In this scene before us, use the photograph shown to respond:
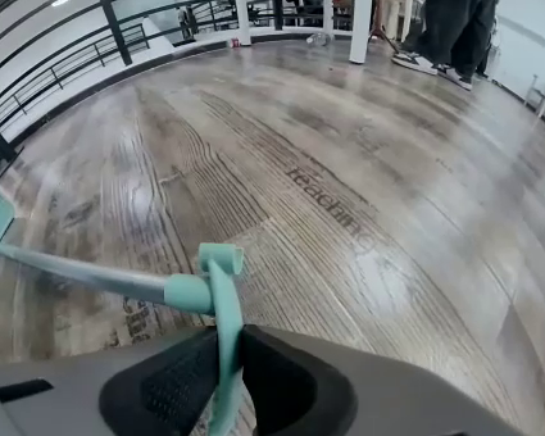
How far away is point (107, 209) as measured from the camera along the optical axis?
0.725 ft

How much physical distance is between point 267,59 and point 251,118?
0.68 m

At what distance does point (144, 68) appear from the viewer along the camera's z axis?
37.57 inches

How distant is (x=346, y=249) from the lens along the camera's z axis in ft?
0.64

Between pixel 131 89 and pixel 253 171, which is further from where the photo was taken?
pixel 131 89

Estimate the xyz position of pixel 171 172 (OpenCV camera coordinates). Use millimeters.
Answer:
(-152, -72, 266)

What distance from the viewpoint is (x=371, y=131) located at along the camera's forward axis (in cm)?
34.3

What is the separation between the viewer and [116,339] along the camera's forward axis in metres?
0.13

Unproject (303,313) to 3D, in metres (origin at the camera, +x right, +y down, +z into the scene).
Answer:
(0.028, 0.081, 0.157)

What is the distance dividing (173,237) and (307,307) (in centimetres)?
15.6

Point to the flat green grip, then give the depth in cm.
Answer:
(217, 291), 9.9 cm

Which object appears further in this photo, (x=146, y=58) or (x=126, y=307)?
(x=146, y=58)

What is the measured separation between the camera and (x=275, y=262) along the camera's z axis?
0.18m

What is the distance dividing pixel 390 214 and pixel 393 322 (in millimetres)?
123

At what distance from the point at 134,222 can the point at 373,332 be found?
0.947 ft

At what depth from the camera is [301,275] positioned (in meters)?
0.18

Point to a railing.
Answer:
(113, 21)

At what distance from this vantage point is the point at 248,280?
0.17 meters

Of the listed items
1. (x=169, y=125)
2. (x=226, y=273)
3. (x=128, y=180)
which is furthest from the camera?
(x=169, y=125)
